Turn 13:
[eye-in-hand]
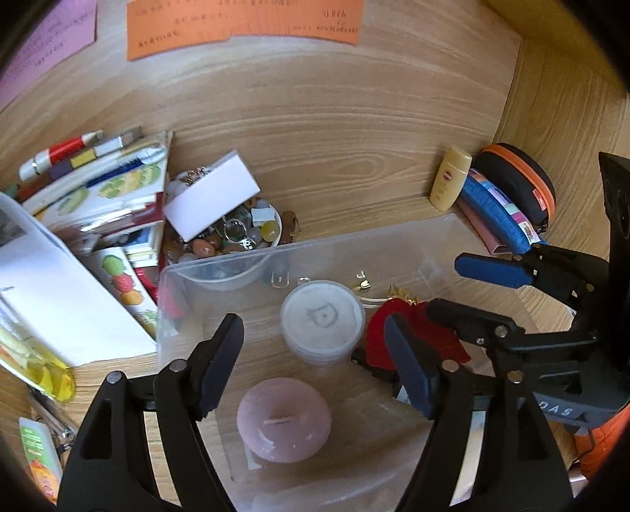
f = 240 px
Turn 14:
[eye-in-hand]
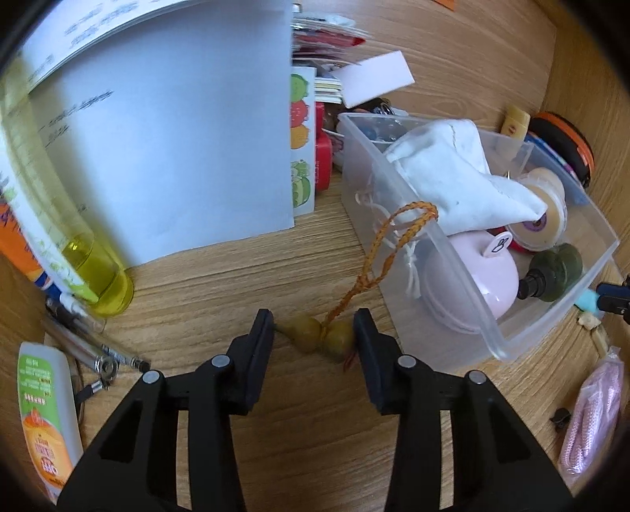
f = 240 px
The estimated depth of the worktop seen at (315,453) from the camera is eight centimetres.
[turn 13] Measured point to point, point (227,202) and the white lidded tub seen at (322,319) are eleven centimetres apart.
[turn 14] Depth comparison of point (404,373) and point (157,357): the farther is point (157,357).
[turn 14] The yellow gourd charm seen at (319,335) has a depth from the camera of twelve centimetres.
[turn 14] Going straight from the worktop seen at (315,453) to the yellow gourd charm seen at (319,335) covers six centimetres.
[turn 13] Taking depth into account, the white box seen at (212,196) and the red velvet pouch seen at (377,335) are sixteen centimetres apart.
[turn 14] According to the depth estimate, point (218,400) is six centimetres from the camera.
